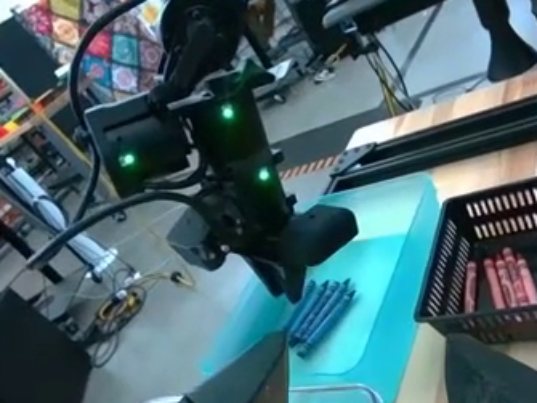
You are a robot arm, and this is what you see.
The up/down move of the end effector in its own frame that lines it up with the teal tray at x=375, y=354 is 15 cm down.
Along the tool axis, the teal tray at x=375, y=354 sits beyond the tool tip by 26 cm.
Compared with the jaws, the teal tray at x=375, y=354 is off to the right.
